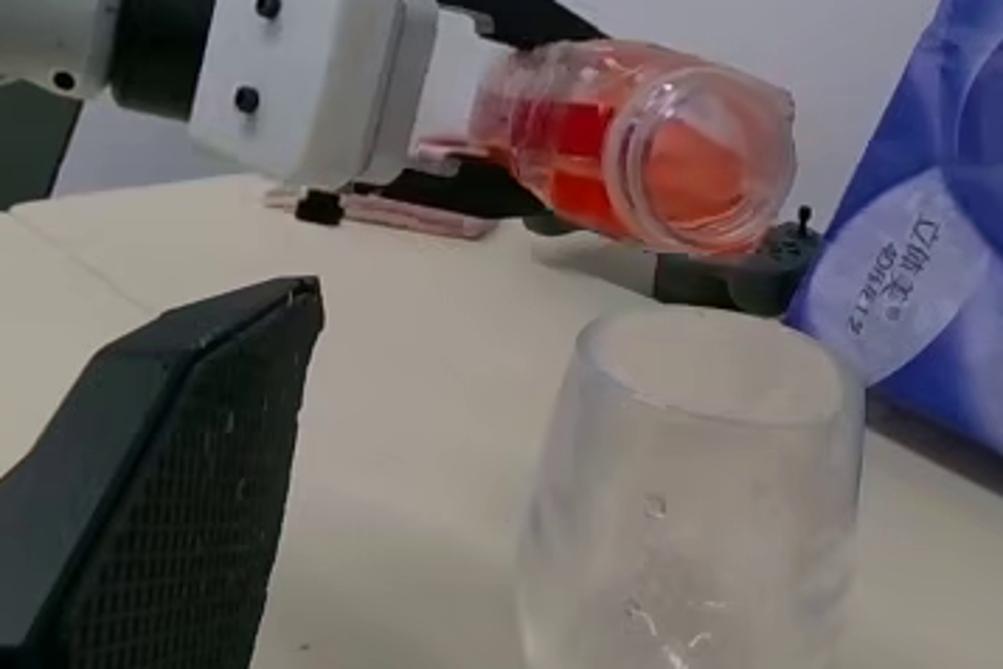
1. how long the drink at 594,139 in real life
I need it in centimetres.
8.5 cm.
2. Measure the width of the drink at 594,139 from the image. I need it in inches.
About 1.9 in, judging by the image.
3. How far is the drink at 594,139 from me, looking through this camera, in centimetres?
It's 25.6 cm away.
